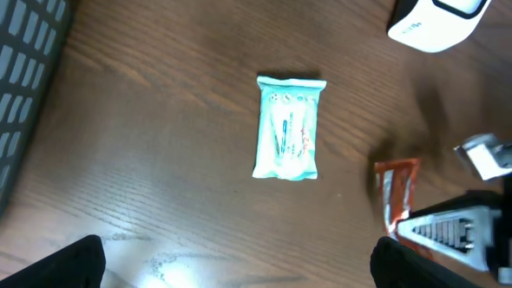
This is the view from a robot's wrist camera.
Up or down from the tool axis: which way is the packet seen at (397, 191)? down
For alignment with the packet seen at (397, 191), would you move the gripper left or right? right
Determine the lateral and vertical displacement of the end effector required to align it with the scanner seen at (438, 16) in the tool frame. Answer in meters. 0.252 m right, then 0.071 m up
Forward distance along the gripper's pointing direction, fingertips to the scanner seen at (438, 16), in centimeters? 31.5 cm
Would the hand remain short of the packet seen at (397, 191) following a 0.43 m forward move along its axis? no
